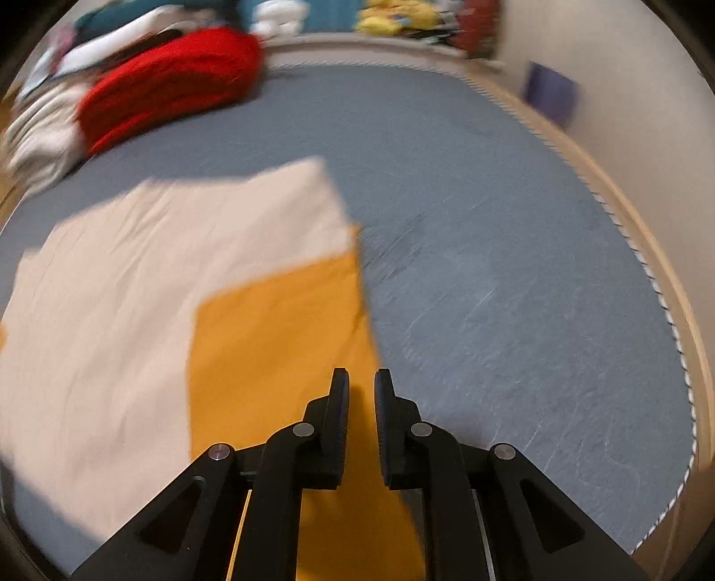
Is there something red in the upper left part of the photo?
Yes, a red folded cloth
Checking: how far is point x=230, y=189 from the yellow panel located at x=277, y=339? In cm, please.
23.4
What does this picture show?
A black two-fingered gripper is over a cream and orange piece of fabric on a blue-grey surface, with a pile of folded cloths at the upper left and some blurry colourful items at the back.
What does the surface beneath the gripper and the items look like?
A flat blue-grey surface with a curved edge
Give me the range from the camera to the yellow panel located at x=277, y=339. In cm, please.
20.8
